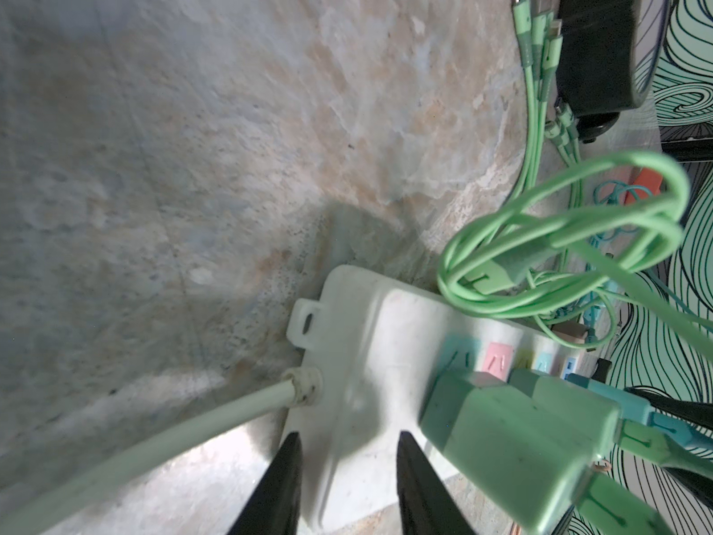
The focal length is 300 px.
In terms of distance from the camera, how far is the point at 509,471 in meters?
0.090

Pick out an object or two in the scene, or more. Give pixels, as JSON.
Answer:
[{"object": "cord", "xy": [161, 445]}]

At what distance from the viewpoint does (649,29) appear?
23.0 cm

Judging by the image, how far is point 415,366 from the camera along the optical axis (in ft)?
0.352

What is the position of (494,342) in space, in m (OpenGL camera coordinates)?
(0.069, -0.036, -0.151)

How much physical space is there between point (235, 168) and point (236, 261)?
0.083ft

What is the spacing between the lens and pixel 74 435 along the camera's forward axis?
0.231ft

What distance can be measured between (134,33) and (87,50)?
1.0cm

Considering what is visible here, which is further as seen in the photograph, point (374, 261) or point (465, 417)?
point (374, 261)

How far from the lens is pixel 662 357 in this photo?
61.6cm

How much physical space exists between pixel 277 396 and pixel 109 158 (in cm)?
7.0

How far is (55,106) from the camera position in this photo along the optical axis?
2.39 inches

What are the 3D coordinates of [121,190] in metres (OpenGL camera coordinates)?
(-0.055, 0.017, -0.070)

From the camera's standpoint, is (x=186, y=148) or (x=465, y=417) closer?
(x=186, y=148)

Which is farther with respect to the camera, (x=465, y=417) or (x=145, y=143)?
(x=465, y=417)

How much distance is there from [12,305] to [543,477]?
0.135 m

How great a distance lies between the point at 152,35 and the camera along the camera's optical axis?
0.228 ft

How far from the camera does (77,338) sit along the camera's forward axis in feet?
0.224
